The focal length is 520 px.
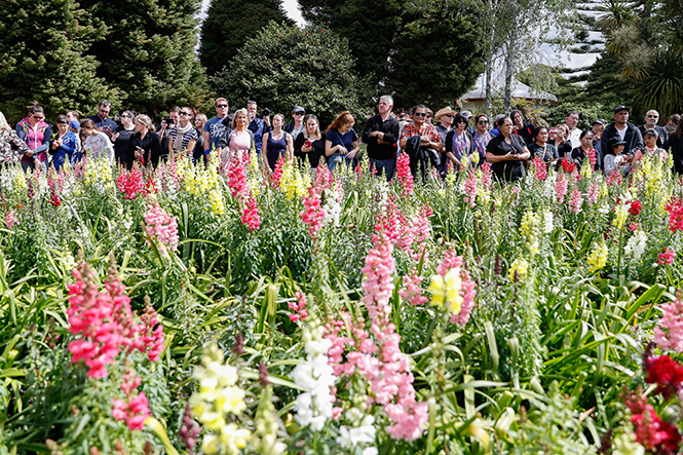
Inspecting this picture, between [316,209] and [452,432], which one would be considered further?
[316,209]

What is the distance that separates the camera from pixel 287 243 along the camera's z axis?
157 inches

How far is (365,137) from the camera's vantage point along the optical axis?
7973mm

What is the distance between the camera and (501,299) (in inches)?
121

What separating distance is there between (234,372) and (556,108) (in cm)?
3442

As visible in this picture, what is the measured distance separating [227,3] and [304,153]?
29.7m

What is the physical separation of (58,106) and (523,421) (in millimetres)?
20563

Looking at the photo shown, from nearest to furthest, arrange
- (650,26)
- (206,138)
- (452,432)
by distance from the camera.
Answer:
(452,432) < (206,138) < (650,26)

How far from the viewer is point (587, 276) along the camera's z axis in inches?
154

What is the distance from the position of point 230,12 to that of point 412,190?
33043 mm

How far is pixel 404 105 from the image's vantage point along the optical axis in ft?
105

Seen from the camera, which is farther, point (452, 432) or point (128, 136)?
point (128, 136)

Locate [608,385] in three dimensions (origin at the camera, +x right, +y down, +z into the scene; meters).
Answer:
(1.36, 0.81, 2.67)

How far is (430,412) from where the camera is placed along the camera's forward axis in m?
1.86

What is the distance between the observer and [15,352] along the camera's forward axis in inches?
107

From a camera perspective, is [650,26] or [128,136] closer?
[128,136]

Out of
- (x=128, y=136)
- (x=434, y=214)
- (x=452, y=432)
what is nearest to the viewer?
(x=452, y=432)

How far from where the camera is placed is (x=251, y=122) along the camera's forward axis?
9.73m

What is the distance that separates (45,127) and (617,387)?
9.56m

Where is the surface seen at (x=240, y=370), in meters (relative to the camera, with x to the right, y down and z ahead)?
(-0.41, 0.59, 2.15)

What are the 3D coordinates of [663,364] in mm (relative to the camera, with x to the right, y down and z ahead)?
(1154, 489, 1875)

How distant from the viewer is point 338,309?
8.80 ft

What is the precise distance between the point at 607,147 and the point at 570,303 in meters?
6.91
